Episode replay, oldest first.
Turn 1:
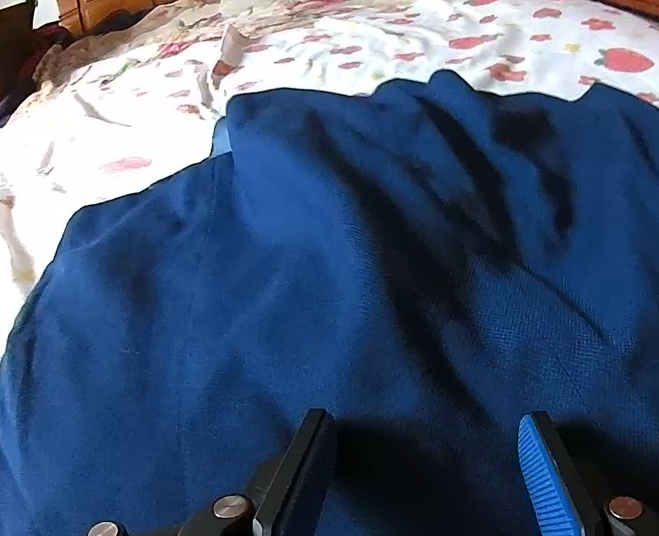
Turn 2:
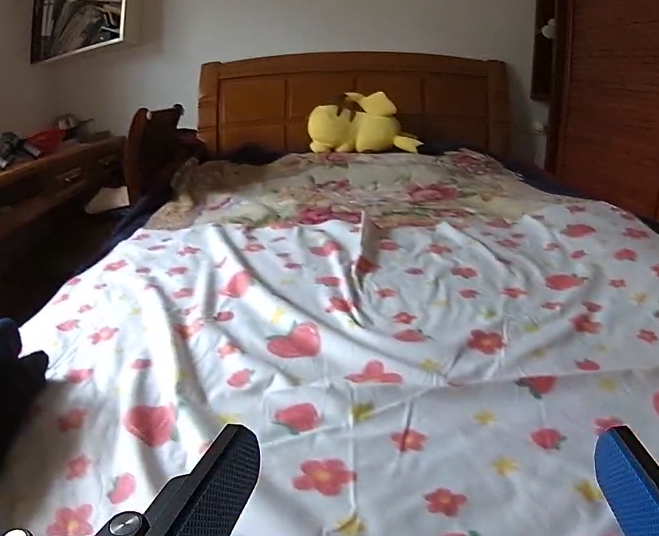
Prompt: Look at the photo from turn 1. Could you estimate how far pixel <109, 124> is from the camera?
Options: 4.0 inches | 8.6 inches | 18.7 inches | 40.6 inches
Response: 18.7 inches

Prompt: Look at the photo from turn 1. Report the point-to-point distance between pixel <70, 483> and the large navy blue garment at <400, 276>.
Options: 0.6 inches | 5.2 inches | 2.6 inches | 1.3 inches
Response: 5.2 inches

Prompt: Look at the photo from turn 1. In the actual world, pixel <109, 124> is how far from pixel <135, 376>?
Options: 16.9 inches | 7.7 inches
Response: 16.9 inches

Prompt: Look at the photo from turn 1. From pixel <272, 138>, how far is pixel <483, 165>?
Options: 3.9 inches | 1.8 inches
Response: 3.9 inches

